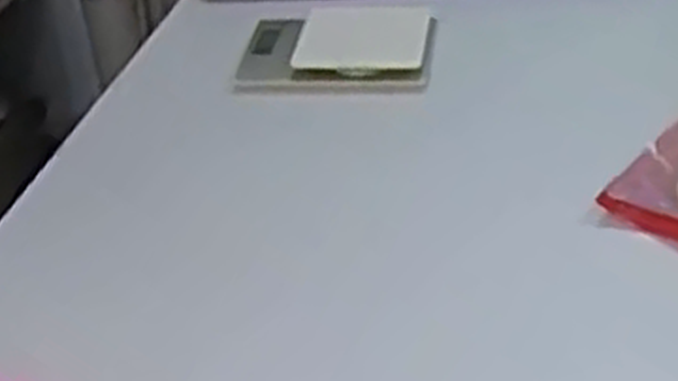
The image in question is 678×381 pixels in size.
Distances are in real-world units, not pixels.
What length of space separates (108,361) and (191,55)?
1.570 feet

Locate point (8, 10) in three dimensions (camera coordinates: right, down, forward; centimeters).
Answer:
(-62.4, -34.1, 226.8)

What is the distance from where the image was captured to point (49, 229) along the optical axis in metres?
1.12

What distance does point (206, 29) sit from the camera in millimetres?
1430

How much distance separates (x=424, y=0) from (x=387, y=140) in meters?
0.18

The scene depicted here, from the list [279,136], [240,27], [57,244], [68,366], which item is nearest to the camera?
[68,366]

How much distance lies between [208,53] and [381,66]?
202 millimetres

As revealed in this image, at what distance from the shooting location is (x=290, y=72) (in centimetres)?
130.8

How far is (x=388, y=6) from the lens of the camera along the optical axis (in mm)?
1367

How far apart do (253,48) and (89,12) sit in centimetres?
131.7

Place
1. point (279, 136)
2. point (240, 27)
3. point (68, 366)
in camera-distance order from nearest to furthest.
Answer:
1. point (68, 366)
2. point (279, 136)
3. point (240, 27)

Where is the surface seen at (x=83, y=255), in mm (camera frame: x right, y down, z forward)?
(-230, 58, 1086)

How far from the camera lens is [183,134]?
1.24 metres

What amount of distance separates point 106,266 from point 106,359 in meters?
0.11

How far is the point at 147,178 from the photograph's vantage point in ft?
3.83

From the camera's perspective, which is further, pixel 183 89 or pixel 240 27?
pixel 240 27

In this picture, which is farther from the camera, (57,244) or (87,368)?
(57,244)

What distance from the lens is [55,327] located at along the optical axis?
1.02m

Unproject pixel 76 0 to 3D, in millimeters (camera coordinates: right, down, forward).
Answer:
(-535, -386, 2439)

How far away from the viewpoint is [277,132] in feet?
4.13

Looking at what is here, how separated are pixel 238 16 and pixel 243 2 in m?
0.04

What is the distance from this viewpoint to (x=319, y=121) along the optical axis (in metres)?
1.29

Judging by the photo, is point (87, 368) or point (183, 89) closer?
point (87, 368)
